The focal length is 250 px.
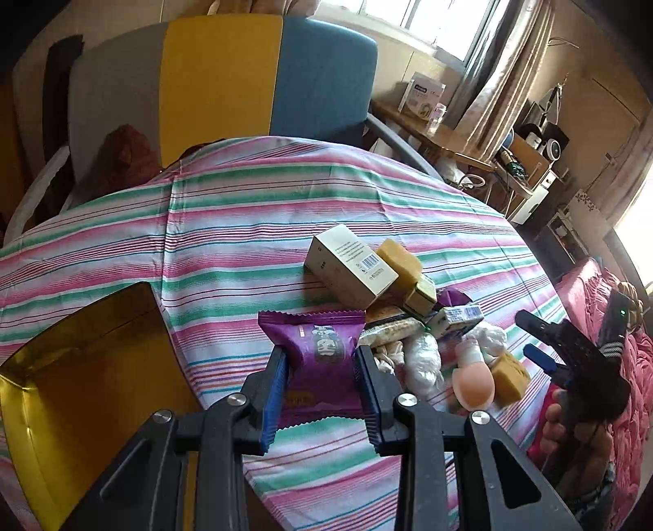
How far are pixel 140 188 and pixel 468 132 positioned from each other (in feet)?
5.486

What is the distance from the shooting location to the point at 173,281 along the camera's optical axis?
0.262 m

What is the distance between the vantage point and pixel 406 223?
0.431 m

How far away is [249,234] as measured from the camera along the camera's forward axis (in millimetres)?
326

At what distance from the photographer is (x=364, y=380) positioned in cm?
8.5

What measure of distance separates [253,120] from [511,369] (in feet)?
3.056

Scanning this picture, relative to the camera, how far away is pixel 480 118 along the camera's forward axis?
1035mm

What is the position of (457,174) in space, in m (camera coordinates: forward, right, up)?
(0.941, 0.622, 0.503)

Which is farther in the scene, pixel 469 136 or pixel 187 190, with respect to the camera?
pixel 469 136

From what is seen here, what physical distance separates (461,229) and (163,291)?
0.558 m

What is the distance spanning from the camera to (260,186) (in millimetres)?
362

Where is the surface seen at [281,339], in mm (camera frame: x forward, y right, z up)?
(105, -17, -23)

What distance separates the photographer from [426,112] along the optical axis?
0.909 metres

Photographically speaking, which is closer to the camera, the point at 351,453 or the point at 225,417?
the point at 225,417

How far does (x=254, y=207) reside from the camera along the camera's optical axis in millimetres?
354

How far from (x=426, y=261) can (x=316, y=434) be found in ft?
1.029

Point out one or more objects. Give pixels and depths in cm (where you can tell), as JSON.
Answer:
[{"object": "purple snack packet", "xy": [320, 351], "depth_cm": 10.0}, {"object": "gold tray", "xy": [82, 368]}, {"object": "pink round bottle", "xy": [474, 382], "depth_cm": 24.2}, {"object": "white box", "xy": [349, 266], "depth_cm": 27.0}, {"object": "pink bedspread", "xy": [640, 381]}, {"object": "striped tablecloth", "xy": [229, 229], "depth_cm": 32.0}]

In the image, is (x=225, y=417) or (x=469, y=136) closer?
(x=225, y=417)
